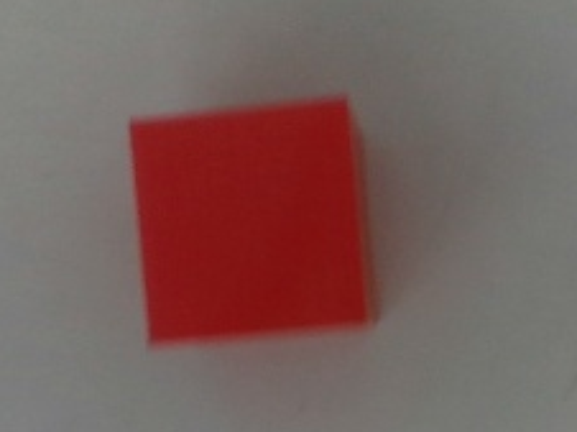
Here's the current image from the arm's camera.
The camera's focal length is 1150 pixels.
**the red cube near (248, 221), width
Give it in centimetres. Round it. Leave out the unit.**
5

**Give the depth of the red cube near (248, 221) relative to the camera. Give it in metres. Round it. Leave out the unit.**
0.24

